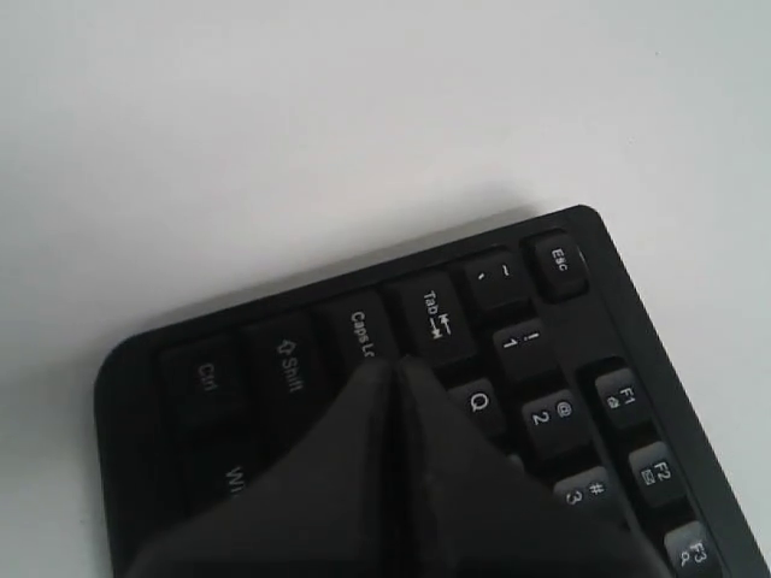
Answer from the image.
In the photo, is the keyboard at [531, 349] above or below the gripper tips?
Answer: Above.
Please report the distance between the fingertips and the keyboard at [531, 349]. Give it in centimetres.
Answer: ~5cm.
